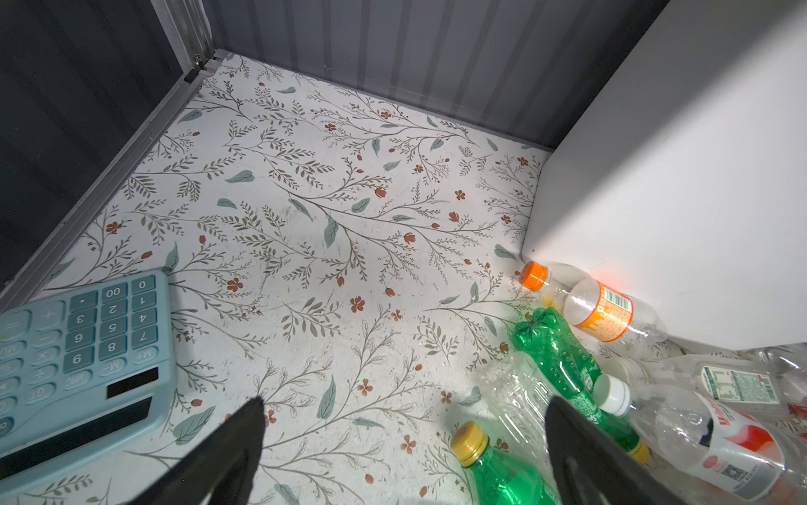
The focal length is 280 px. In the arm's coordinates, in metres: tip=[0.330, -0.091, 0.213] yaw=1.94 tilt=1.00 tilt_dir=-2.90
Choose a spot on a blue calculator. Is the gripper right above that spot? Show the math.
Blue calculator: pixel (79, 349)
Spot straight below the gripper: (359, 425)
Offset right in the image ≈ -0.228 m
Offset up in the image ≈ 0.050 m
Image right, in the arm's axes = (cos(yaw), sin(yaw)) = (cos(1.94), sin(1.94)) = (-0.361, 0.933)
Image up, in the arm's axes = (-sin(yaw), cos(yaw)) = (-0.933, -0.361)
Move = offset right × image right + offset up × image up = -0.228 × (-0.361, 0.933) + 0.050 × (-0.933, -0.361) = (0.036, -0.231) m
Goal = tip + move = (0.330, -0.091) + (0.036, -0.231) = (0.366, -0.322) m
Length of the move = √(0.036² + (-0.231)²) = 0.234 m
Lined up (within 0.02 m)? 0.234 ≥ 0.02, so no
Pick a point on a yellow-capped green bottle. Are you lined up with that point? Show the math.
Yellow-capped green bottle: pixel (497, 472)
Spot straight below the gripper: (359, 425)
Offset right in the image ≈ 0.113 m
Offset up in the image ≈ -0.033 m
Image right, in the arm's axes = (cos(yaw), sin(yaw)) = (cos(1.94), sin(1.94)) = (-0.361, 0.933)
Image up, in the arm's axes = (-sin(yaw), cos(yaw)) = (-0.933, -0.361)
Move = offset right × image right + offset up × image up = 0.113 × (-0.361, 0.933) + (-0.033) × (-0.933, -0.361) = (-0.010, 0.117) m
Goal = tip + move = (0.330, -0.091) + (-0.010, 0.117) = (0.320, 0.026) m
Length of the move = √((-0.010)² + 0.117²) = 0.117 m
Lined up (within 0.02 m)? 0.117 ≥ 0.02, so no
